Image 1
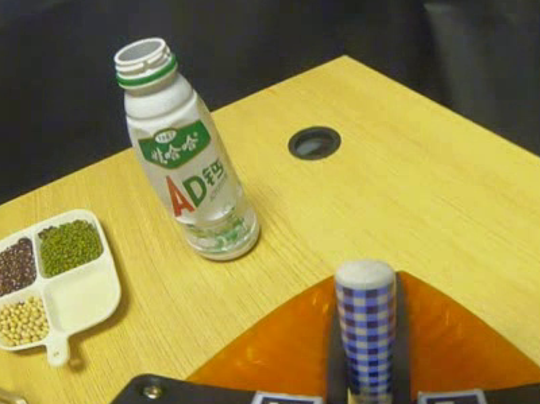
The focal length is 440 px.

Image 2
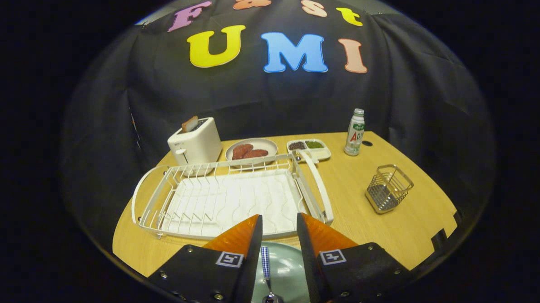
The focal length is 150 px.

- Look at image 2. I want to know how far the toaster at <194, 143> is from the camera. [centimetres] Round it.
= 39
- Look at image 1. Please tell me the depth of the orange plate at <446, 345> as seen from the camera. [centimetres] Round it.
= 10
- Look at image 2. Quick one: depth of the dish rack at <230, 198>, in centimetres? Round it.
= 35
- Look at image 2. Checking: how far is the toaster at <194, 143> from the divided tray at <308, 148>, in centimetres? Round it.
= 39
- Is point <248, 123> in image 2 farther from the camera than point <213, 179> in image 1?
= Yes.
